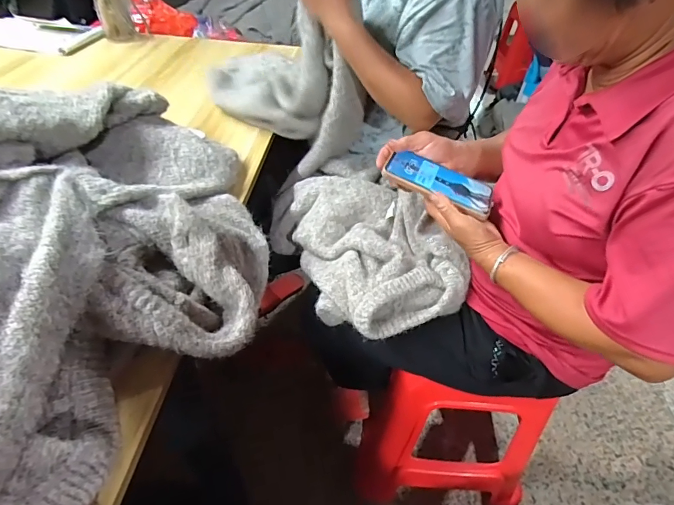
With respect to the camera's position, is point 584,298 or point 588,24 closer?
point 588,24

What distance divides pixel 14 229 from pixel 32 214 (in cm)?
2.9

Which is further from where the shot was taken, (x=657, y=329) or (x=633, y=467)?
(x=633, y=467)

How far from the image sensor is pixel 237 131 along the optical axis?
0.851m

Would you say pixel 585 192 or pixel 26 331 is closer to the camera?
pixel 26 331

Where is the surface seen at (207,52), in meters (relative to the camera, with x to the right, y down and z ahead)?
(-0.315, -0.498, 1.064)

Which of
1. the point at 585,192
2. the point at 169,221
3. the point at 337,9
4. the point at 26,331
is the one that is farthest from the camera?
the point at 337,9

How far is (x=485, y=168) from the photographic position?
2.158 feet

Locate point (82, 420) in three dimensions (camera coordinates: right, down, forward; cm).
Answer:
(-23.8, 15.9, 41.5)

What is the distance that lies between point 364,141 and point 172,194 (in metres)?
0.445

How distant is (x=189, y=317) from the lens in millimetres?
490

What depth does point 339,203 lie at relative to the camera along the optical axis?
0.737 meters

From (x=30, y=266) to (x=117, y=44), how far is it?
963mm

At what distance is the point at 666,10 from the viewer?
14.39 inches

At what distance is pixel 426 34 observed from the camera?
69.1 cm

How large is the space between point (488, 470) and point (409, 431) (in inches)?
9.43

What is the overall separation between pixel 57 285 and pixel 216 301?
16.0 cm

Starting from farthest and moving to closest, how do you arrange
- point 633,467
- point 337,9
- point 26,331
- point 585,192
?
point 633,467
point 337,9
point 585,192
point 26,331

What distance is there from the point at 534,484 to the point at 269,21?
87.41 inches

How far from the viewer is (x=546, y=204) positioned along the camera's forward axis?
474 millimetres

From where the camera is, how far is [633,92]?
39.4cm

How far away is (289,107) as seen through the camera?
2.636 ft

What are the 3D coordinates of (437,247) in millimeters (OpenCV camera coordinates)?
(164, -8, 660)
